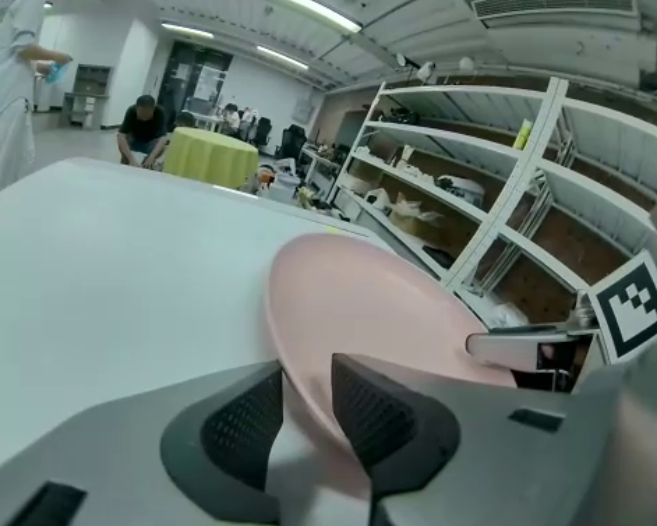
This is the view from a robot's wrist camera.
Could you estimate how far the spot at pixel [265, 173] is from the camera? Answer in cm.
223.6

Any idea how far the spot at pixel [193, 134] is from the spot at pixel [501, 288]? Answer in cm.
249.6

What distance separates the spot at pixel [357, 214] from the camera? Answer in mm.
3249

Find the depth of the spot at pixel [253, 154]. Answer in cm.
128.3

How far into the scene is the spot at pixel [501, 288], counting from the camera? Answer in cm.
146.5

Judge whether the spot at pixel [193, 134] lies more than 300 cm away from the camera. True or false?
false

